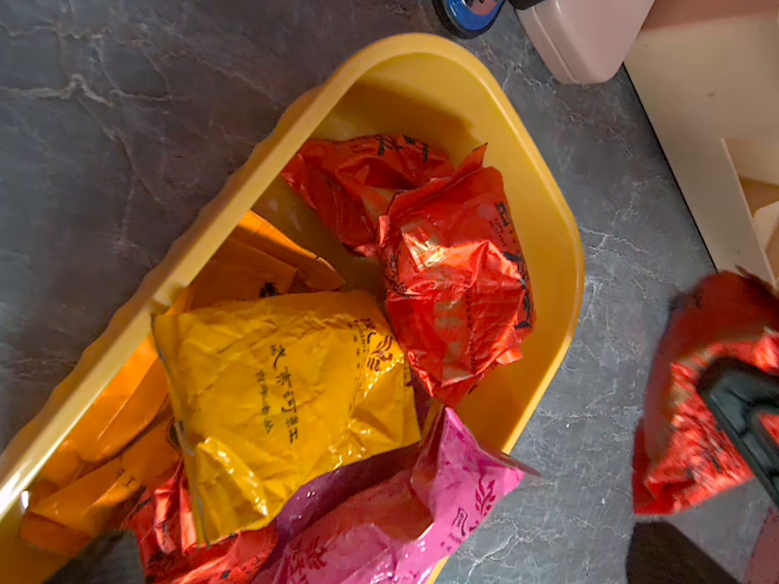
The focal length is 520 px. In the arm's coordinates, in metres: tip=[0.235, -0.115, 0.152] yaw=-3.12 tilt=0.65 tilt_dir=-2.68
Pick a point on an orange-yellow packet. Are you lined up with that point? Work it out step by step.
Orange-yellow packet: at (291, 379)
Where the gripper would land, going straight down: (270, 419)
Offset right in the picture ≈ 0.009 m
Offset up in the picture ≈ 0.007 m
Picture right, in the arm's axes = (cos(yaw), sin(yaw)) = (cos(-3.12), sin(-3.12)) = (-1.000, -0.022)
Picture up, in the arm's axes = (-sin(yaw), cos(yaw)) = (0.022, -1.000)
Move = offset right * picture right + offset up * picture up = 0.009 * (-1.000, -0.022) + 0.007 * (0.022, -1.000) = (-0.009, -0.007) m
New position = tip + move = (0.235, -0.115) + (-0.009, -0.007) = (0.226, -0.122) m
Distance to move = sqrt((-0.009)^2 + (-0.007)^2) = 0.011 m
Lined up (within 0.02 m)? 0.011 < 0.02, so yes
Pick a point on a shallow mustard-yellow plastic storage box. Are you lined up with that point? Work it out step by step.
Shallow mustard-yellow plastic storage box: at (414, 85)
Where the gripper would land, going straight down: (270, 419)
Offset right in the picture ≈ 0.083 m
Offset up in the picture ≈ 0.089 m
Picture right, in the arm's axes = (cos(yaw), sin(yaw)) = (cos(-3.12), sin(-3.12)) = (-1.000, -0.022)
Picture up, in the arm's axes = (-sin(yaw), cos(yaw)) = (0.022, -1.000)
Move = offset right * picture right + offset up * picture up = 0.083 * (-1.000, -0.022) + 0.089 * (0.022, -1.000) = (-0.081, -0.091) m
New position = tip + move = (0.235, -0.115) + (-0.081, -0.091) = (0.154, -0.206) m
Distance to move = sqrt((-0.081)^2 + (-0.091)^2) = 0.122 m
Lined up (within 0.02 m)? 0.122 >= 0.02, so no
